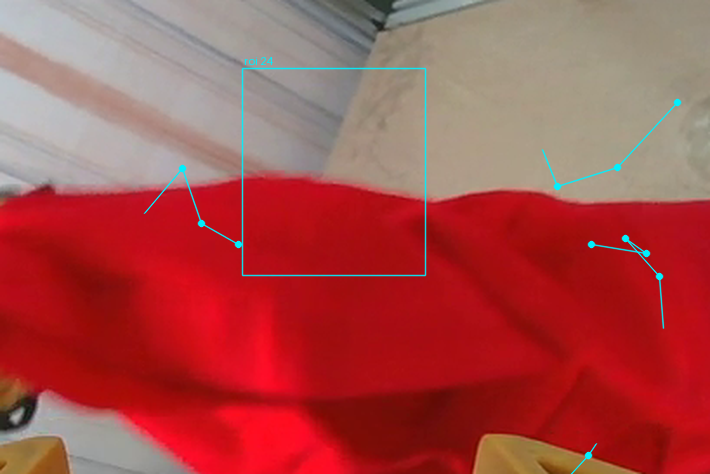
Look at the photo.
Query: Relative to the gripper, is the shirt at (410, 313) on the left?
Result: No.
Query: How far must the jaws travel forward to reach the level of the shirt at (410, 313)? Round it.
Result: 5 cm.
